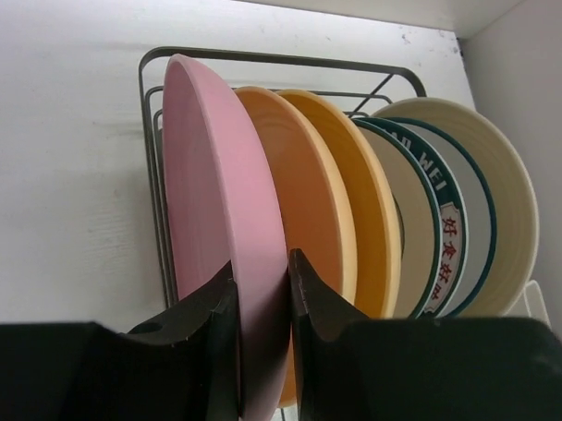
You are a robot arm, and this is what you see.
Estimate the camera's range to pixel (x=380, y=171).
7.3 inches

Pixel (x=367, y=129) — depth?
10.4 inches

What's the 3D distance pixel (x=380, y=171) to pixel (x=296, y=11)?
13.4 inches

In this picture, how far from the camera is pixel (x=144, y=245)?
12.5 inches

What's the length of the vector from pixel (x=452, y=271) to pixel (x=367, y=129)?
4.5 inches

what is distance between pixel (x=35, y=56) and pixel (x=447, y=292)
14.9 inches

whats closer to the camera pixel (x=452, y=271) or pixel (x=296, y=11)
Pixel (x=452, y=271)

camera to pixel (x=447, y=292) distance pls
9.5 inches

